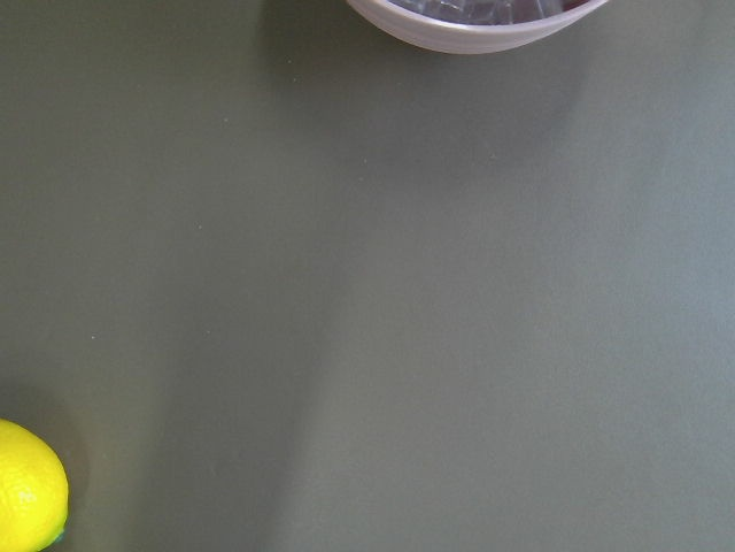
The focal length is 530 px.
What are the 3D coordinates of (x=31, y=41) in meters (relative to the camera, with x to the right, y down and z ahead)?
(-0.210, -0.145, 0.329)

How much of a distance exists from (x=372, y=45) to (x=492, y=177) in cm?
11.0

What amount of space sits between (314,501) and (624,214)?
0.259 meters

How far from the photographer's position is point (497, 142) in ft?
1.069

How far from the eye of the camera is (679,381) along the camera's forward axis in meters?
0.324

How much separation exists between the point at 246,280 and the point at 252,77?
125 millimetres

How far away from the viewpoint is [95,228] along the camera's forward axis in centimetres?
32.8

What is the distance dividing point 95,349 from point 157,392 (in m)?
0.047

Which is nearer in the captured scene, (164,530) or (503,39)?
(503,39)

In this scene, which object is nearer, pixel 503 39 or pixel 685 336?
pixel 503 39

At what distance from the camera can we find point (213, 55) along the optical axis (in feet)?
1.076

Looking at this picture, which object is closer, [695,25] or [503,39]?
[503,39]

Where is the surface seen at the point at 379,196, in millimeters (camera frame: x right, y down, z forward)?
(7, -48, 326)

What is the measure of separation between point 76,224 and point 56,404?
112mm

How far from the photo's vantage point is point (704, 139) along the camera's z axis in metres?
0.325

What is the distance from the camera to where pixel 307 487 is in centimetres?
32.6

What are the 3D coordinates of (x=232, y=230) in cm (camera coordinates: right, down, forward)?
(-8.4, -2.7, 32.7)

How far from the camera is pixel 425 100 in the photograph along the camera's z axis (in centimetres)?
32.7

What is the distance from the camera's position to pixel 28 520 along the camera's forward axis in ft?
0.928

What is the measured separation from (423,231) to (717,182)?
0.183 m

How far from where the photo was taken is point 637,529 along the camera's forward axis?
1.061 ft
